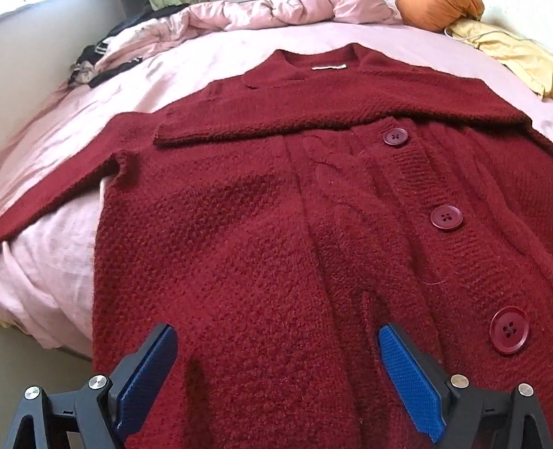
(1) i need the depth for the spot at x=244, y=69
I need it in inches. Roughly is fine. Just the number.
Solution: 18
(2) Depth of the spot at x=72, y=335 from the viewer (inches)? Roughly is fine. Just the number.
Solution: 7
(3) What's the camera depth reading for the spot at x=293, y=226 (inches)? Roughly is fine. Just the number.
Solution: 6
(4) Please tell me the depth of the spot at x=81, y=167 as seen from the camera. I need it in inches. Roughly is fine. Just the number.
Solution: 11
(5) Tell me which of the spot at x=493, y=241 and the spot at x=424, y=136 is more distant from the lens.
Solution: spot at x=424, y=136
